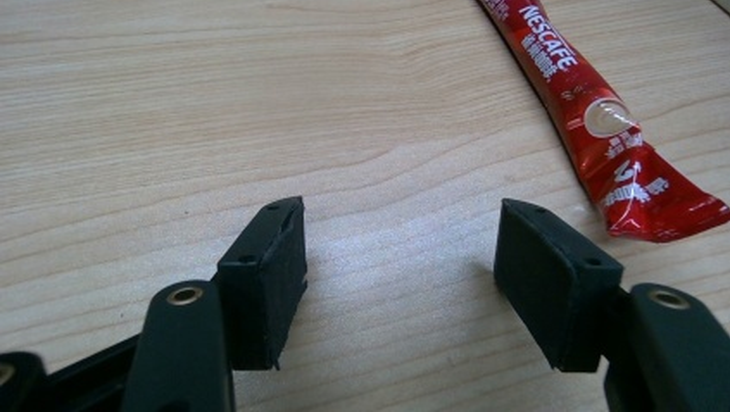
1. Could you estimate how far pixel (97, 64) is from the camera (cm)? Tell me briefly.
Somewhere near 15.2 cm.
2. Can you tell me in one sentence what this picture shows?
A black two-fingered gripper is open over a pale wood-grain surface, with a red Nescafe stick packet lying at the upper right.
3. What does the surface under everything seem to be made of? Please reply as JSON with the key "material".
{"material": "wood or wood-look laminate"}
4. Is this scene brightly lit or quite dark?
Fairly bright
